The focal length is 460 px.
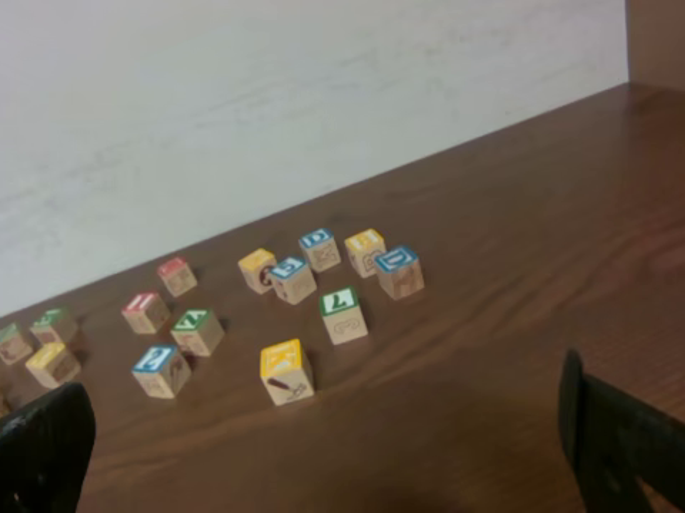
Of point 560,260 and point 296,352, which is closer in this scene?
point 296,352

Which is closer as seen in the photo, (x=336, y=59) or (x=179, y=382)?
(x=179, y=382)

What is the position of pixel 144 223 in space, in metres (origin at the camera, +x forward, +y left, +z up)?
(0.590, 0.258, 0.044)

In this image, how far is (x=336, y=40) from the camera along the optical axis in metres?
0.555

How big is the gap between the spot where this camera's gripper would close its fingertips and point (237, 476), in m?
0.232

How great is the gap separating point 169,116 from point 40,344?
301 mm

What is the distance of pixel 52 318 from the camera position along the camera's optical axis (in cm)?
47.9

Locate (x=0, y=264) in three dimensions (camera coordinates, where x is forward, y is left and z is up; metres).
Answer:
(0.565, 0.437, -0.010)

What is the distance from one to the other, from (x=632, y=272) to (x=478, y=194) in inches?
7.74

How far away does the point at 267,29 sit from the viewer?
53.1 cm

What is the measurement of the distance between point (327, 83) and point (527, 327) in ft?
1.270

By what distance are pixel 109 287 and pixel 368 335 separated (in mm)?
384

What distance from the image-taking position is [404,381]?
0.323 m

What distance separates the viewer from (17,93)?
1.611 ft

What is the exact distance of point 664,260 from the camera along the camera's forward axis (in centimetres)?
35.5

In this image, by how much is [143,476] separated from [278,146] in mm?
412

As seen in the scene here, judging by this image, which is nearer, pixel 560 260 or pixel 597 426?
pixel 597 426

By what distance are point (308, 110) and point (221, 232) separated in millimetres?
200

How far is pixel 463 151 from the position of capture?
0.632 meters

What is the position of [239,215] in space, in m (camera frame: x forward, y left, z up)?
(0.620, 0.140, 0.055)

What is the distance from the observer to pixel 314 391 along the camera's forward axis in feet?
1.101

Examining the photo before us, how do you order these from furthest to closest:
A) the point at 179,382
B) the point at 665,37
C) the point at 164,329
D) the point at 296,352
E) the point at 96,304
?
the point at 665,37, the point at 96,304, the point at 164,329, the point at 179,382, the point at 296,352

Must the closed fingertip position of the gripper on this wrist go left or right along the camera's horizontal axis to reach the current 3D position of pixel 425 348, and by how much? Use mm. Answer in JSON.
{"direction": "right", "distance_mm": 66}

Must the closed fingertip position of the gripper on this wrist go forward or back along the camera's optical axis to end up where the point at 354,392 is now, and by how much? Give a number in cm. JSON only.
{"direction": "forward", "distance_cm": 23.1}

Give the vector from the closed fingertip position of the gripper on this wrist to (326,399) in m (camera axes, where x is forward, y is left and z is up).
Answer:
(0.233, 0.007, -0.067)

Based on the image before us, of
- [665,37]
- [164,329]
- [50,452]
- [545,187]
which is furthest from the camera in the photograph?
[665,37]

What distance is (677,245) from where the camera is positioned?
365mm
